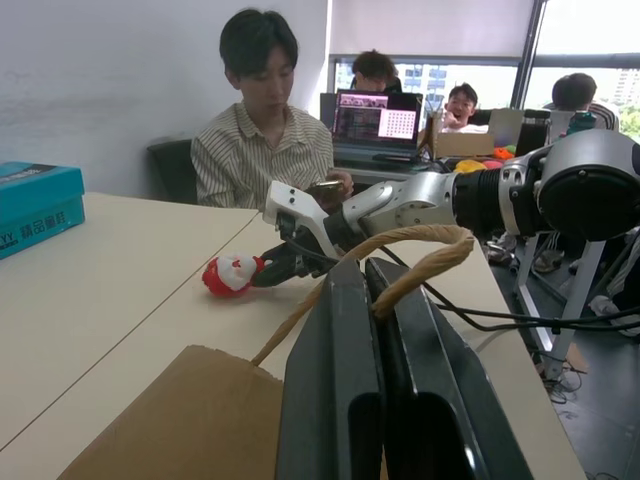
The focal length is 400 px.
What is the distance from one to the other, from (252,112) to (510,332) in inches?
30.01

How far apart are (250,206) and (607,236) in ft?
2.732

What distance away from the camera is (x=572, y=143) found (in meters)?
0.300

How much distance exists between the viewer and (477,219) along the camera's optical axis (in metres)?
0.349

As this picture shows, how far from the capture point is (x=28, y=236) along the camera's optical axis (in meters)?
0.597

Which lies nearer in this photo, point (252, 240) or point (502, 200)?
point (502, 200)

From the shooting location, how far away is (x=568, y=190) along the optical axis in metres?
0.281

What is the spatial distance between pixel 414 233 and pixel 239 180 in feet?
3.024

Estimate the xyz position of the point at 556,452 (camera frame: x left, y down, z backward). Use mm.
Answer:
(-186, 167, -307)

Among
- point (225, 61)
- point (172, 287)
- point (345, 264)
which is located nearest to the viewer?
point (345, 264)

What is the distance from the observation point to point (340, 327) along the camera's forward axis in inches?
2.61

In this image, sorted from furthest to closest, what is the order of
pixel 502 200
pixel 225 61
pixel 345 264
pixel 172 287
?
pixel 225 61 > pixel 172 287 > pixel 502 200 > pixel 345 264

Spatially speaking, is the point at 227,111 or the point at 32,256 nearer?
the point at 32,256

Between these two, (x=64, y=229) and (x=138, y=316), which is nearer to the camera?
(x=138, y=316)

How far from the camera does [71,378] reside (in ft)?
1.170

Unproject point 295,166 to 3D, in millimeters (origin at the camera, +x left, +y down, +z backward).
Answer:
(63, -195, -1024)

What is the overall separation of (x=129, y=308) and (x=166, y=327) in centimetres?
6.5

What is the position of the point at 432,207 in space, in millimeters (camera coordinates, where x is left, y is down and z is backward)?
(-104, -31, -364)

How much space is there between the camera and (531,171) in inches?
12.86

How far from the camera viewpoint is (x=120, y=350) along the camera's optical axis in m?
0.396

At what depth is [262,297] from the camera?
19.30 inches

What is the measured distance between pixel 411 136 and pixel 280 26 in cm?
58.5
